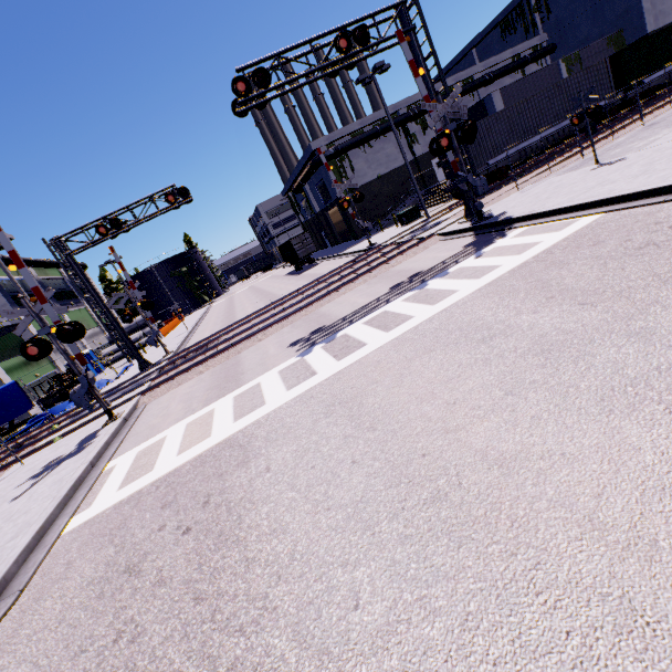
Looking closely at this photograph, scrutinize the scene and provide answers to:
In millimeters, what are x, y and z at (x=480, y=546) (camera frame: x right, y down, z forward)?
(1213, 1775, 2998)

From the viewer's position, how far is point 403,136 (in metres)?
39.0

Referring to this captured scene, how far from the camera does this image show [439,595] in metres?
2.80

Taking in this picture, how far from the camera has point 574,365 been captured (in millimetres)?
4530

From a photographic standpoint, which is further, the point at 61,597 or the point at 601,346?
the point at 61,597

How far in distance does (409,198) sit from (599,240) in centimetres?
3426

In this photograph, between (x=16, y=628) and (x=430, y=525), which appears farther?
(x=16, y=628)

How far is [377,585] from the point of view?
10.1 ft

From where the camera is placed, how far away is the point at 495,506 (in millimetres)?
3262

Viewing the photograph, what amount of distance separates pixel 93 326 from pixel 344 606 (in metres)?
55.7

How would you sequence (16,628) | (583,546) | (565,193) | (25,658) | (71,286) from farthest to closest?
(71,286) → (565,193) → (16,628) → (25,658) → (583,546)

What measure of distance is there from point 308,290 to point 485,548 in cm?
1852

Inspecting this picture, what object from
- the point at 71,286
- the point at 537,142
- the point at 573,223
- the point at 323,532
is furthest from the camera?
the point at 71,286

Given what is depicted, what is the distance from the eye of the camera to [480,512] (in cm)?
328

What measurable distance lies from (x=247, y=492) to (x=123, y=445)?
7177 millimetres

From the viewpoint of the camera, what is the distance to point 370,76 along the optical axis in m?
23.0

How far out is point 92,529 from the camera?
6458 mm

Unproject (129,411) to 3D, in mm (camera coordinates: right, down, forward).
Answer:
(-7780, 2851, 13193)

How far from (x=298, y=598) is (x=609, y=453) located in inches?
124

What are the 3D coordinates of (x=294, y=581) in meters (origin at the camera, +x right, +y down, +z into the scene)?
(-0.42, 2.44, 3.50)

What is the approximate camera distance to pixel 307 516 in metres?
4.24

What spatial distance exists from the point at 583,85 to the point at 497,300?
26.0 meters

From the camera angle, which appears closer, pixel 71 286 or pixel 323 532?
pixel 323 532
